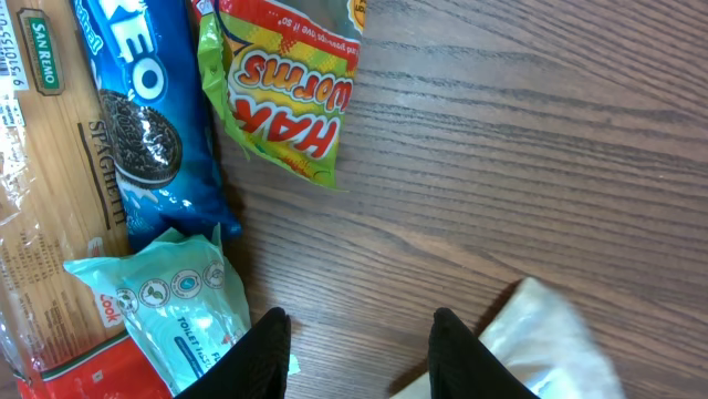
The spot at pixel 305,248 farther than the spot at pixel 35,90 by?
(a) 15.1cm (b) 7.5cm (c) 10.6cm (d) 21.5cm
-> (b) 7.5cm
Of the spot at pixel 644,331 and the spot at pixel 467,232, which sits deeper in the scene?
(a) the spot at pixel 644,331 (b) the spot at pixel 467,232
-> (a) the spot at pixel 644,331
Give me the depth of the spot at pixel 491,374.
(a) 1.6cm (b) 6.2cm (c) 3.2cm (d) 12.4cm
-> (b) 6.2cm
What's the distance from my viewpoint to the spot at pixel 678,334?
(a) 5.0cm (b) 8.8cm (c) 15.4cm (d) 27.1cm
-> (d) 27.1cm
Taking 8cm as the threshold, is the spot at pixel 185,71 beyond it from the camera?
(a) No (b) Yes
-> (b) Yes
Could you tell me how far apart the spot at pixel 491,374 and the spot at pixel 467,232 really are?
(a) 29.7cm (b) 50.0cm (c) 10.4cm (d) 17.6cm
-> (d) 17.6cm
